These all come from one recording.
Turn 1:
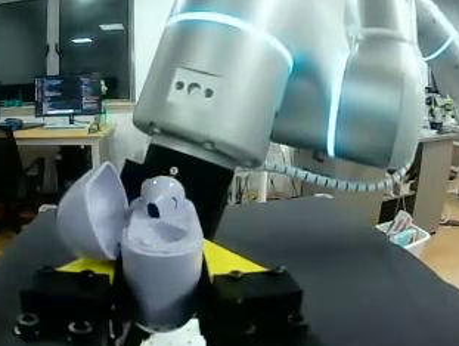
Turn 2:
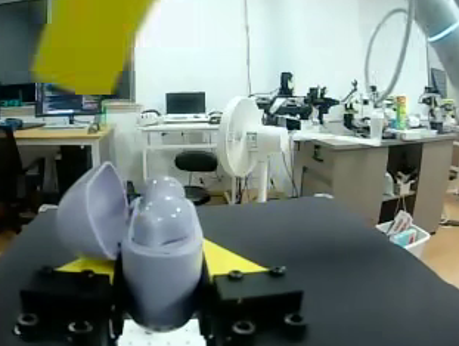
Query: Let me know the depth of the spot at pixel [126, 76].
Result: The depth is 8.6 ft.
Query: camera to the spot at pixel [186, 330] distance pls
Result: Its depth is about 1.0 ft.
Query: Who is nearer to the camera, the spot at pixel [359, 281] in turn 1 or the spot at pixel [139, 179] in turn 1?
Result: The spot at pixel [139, 179] in turn 1, I think.
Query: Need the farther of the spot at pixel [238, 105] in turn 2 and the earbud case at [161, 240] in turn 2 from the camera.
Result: The spot at pixel [238, 105] in turn 2 is further away.
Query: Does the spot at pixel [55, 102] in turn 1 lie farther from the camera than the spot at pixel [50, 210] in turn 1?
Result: Yep.
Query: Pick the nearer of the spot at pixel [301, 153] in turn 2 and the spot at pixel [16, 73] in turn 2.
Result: The spot at pixel [301, 153] in turn 2, it seems.
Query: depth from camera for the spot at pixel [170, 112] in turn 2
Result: Approximately 8.4 ft.
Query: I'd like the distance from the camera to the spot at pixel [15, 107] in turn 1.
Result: Its depth is about 7.9 ft.
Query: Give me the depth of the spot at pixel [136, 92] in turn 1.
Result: Maybe 8.7 ft.
